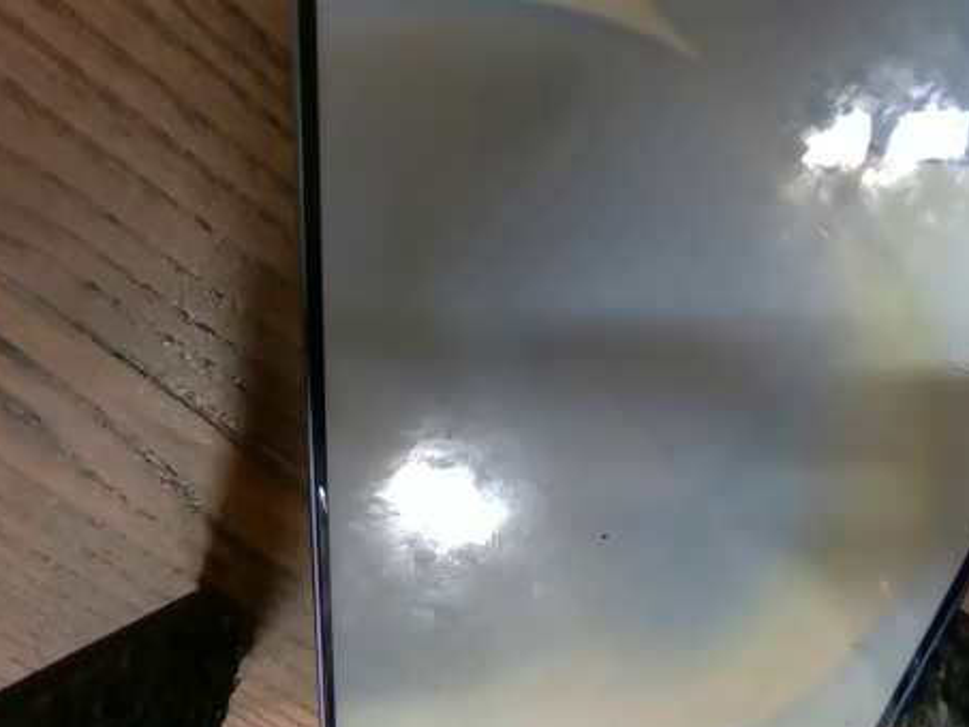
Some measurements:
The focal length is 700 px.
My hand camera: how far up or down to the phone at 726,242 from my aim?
Up 5.4 centimetres

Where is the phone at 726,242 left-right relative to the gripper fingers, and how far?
Right 1.7 centimetres

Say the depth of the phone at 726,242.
Around 7.1 centimetres

